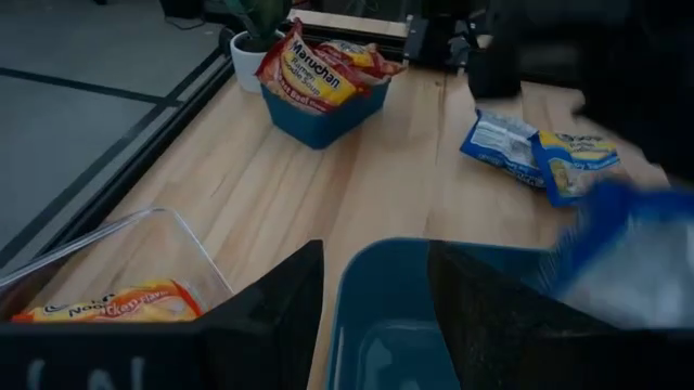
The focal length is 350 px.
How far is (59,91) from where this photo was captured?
2306mm

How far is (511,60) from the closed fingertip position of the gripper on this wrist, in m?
0.127

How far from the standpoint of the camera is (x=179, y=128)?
1.798 ft

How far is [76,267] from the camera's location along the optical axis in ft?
1.259

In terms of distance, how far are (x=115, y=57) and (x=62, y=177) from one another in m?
1.327

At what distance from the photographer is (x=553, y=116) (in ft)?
2.035

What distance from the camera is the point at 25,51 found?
2.647 m

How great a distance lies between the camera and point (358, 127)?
22.69 inches

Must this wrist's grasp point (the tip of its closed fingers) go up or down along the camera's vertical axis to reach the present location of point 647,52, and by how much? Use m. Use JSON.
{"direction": "up", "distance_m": 0.087}

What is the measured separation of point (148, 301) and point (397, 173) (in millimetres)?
342

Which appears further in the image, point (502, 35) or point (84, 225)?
point (84, 225)

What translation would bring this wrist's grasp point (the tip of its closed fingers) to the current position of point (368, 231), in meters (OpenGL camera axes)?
(0.013, -0.022, -0.326)

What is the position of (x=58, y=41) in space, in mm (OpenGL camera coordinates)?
(-2327, 1251, -2775)

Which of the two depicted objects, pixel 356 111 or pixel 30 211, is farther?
pixel 30 211

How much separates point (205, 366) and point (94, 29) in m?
3.898

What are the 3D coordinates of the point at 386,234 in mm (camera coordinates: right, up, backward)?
(46, -45, -434)

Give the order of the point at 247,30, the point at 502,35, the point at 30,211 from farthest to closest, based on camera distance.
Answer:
1. the point at 30,211
2. the point at 247,30
3. the point at 502,35

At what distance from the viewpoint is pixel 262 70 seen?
1.656 ft

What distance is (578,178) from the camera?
44.9 cm

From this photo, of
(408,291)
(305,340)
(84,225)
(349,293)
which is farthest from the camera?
(84,225)

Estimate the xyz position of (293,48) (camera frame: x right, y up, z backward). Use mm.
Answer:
(-73, 197, -459)

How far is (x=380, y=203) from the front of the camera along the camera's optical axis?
0.468 metres

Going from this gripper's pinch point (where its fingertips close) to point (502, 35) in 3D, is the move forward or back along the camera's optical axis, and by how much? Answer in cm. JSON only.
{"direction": "forward", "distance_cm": 5.6}

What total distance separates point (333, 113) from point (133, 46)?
3.065 m

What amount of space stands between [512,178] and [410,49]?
0.362 meters

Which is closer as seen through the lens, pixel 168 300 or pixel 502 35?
pixel 502 35

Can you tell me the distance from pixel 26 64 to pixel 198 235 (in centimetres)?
318.7
